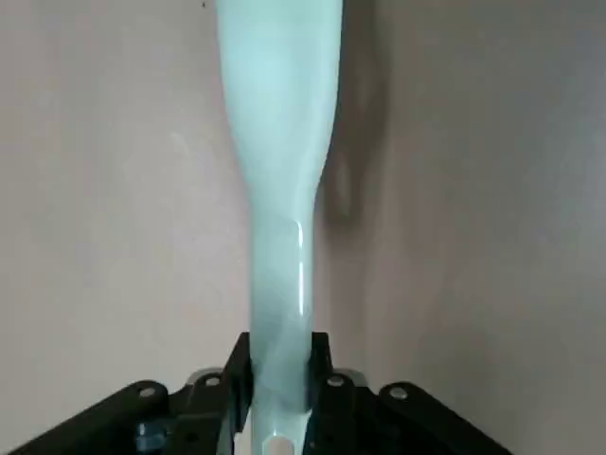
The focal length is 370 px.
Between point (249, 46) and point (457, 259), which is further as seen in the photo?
point (457, 259)

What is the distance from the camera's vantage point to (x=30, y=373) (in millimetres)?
310

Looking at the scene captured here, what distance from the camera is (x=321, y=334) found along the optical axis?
0.475 ft

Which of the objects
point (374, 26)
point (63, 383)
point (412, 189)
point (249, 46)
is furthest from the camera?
point (63, 383)

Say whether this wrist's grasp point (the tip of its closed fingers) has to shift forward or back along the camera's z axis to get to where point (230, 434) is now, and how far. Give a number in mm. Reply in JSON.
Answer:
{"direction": "back", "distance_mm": 49}

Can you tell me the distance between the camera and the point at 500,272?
0.850ft

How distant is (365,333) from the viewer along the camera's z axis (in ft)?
0.93

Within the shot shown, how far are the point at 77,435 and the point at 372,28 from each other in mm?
218

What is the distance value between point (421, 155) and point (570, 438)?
292mm

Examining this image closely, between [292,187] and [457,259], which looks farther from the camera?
[457,259]

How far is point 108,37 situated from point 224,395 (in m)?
0.21

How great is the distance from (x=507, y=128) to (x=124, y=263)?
272 millimetres

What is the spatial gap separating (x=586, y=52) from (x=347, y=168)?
0.480ft

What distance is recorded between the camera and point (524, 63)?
207mm

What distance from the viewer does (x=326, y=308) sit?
0.901 feet

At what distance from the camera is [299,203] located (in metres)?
0.13

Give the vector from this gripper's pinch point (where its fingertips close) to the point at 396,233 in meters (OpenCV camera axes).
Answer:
(0.070, -0.050, 0.094)

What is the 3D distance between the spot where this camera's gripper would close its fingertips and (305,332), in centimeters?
2.8

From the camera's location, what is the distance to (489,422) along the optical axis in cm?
31.6

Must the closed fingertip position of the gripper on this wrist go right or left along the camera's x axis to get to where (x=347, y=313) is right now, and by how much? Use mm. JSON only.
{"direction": "right", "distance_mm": 40}

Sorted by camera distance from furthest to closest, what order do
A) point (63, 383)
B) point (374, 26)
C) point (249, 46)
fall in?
point (63, 383)
point (374, 26)
point (249, 46)

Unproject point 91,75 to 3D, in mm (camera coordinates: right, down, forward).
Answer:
(-127, -94, 216)

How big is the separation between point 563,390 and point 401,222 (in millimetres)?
208

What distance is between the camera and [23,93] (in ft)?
0.73

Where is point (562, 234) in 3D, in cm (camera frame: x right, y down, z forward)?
(17.5, 0.1, 24.7)

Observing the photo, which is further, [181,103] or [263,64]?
[181,103]

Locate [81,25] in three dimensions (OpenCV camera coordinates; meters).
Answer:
(-0.126, -0.117, 0.206)
